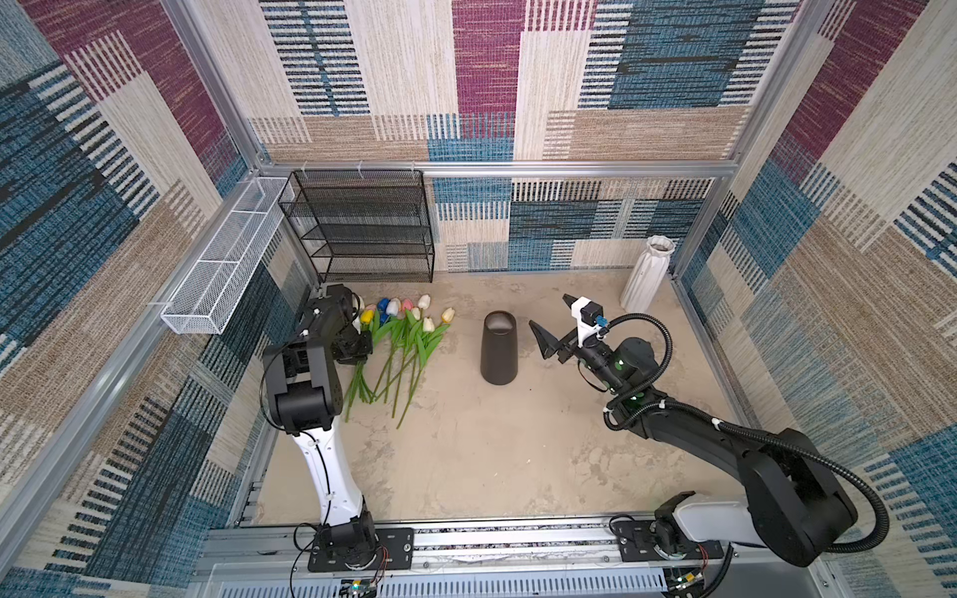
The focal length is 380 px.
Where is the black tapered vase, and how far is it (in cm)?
(499, 366), 97.4 cm
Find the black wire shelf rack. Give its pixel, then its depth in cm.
(353, 225), 112.6 cm
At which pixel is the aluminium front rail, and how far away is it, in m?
(449, 547), 0.758 m
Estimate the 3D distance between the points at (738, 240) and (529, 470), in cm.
79.9
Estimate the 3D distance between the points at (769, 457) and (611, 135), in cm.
78.5
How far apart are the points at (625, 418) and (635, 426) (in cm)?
2.7
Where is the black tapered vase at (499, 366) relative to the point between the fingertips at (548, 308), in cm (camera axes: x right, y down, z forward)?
-9.1, 14.7, 20.1
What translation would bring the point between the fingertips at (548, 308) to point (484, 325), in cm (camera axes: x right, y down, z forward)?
-13.0, 3.7, 7.8
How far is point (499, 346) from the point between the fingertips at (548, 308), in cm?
18.2
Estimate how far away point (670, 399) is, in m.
0.624
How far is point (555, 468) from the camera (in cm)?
84.9
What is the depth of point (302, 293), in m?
1.193
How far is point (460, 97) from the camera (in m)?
0.854
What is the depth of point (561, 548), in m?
0.754
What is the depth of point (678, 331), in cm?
111.0
